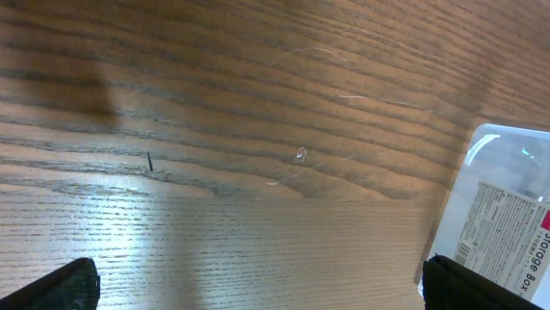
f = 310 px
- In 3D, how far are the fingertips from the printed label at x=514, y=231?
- 7.9 in
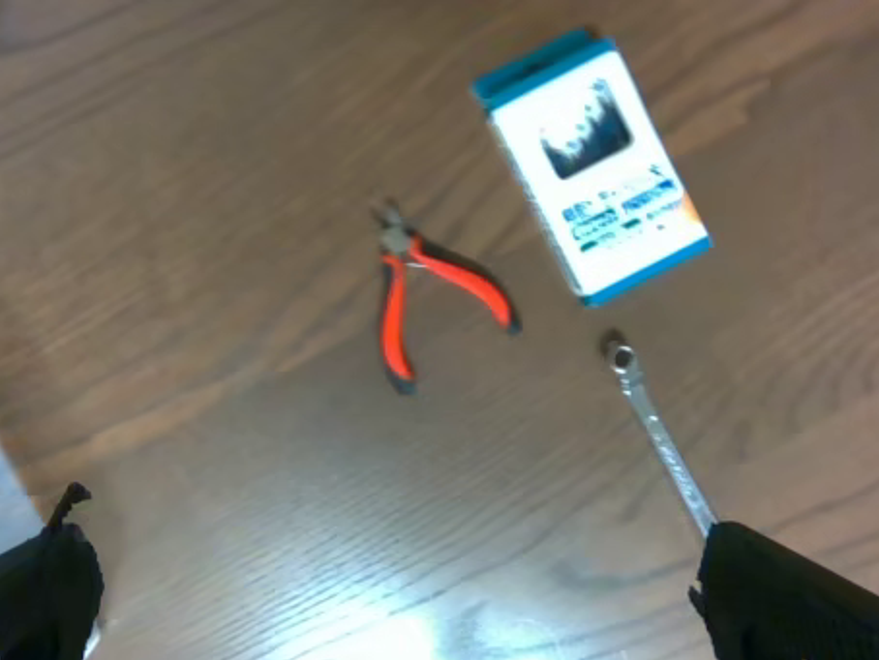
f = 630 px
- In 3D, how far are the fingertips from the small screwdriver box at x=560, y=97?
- 12.6 in
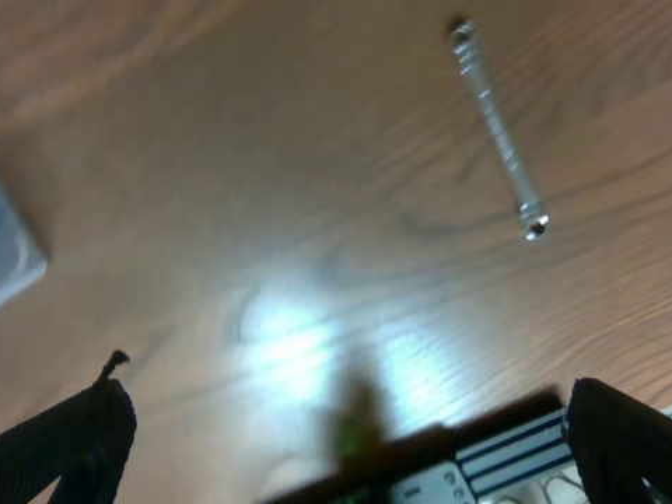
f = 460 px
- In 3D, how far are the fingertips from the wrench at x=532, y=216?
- 11.6 in
